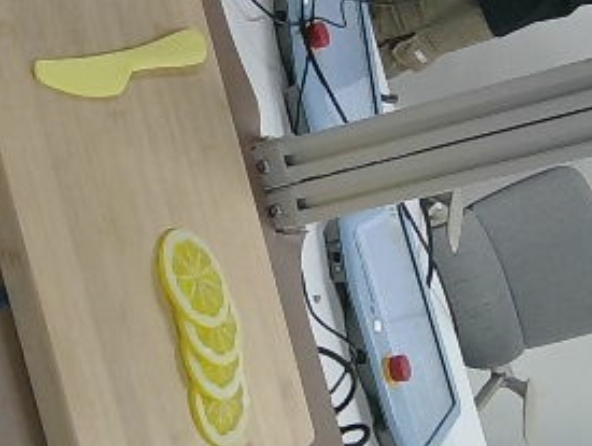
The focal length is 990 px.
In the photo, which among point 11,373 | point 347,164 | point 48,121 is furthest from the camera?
point 347,164

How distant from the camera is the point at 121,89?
53.9 cm

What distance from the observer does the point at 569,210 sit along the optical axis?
83.74 inches

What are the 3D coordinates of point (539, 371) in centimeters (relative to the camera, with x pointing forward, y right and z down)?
(265.1, 64.8, 39.5)

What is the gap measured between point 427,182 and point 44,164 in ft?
0.919

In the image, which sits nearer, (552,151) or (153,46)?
(153,46)

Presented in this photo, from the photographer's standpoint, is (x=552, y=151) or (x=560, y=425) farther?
(x=560, y=425)

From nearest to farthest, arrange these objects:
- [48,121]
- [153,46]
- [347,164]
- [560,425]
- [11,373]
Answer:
[11,373]
[48,121]
[153,46]
[347,164]
[560,425]

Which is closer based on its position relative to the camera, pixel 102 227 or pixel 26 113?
pixel 26 113

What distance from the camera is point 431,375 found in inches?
46.71

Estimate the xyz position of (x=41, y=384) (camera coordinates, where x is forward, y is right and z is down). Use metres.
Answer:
(0.454, -0.114, 0.072)

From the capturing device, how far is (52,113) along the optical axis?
19.10 inches

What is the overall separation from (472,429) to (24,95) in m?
1.059

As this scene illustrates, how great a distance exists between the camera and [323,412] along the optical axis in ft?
2.391

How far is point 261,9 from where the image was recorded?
1.000m

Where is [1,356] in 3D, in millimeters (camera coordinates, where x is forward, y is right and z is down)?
(446, -130, 59)

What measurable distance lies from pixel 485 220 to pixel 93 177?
176.1 centimetres

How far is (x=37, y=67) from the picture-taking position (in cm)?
47.9

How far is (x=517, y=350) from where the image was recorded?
7.484 ft

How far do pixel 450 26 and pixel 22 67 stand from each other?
1282mm

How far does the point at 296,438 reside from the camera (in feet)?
2.124

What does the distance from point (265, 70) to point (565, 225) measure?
1.296 m

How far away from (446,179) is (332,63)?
48.3 centimetres
